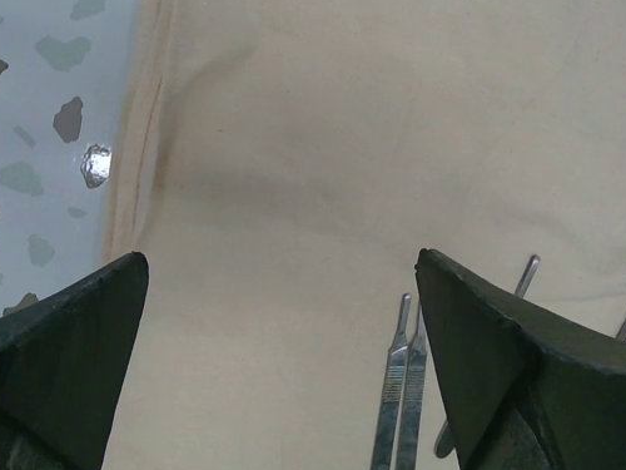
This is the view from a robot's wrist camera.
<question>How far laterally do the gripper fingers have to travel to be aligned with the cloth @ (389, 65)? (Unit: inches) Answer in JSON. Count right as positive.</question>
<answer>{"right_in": 1.8}</answer>
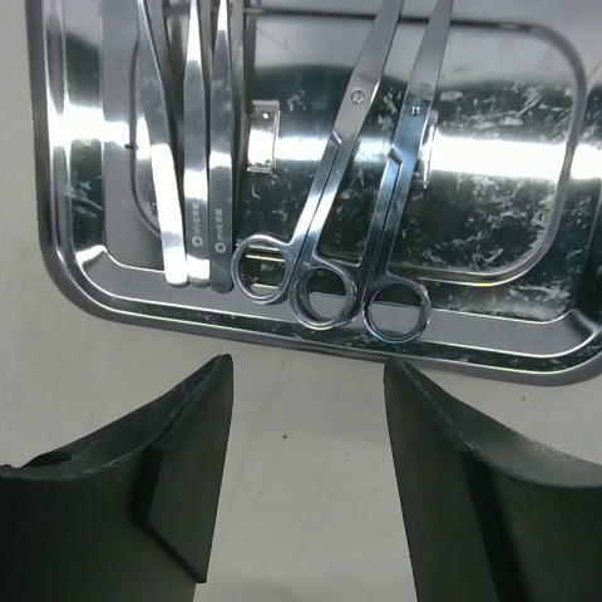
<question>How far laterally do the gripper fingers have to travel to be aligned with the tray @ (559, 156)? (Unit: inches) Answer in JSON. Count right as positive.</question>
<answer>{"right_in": 3.6}</answer>
